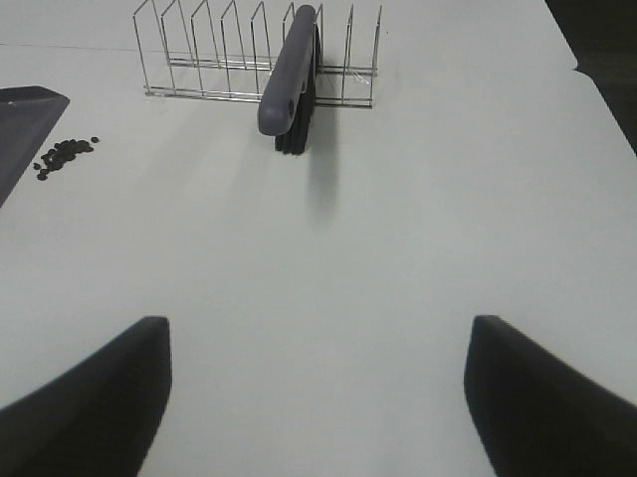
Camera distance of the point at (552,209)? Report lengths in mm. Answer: The point at (552,209) sits about 517 mm away.
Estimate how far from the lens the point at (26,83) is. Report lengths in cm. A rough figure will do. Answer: It's roughly 68 cm from the lens.
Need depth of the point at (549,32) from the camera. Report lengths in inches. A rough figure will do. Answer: Depth: 31 in.
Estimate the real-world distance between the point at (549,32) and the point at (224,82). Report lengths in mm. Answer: They're about 513 mm apart.
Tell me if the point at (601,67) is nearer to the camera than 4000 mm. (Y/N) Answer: Y
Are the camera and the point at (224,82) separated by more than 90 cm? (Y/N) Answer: N
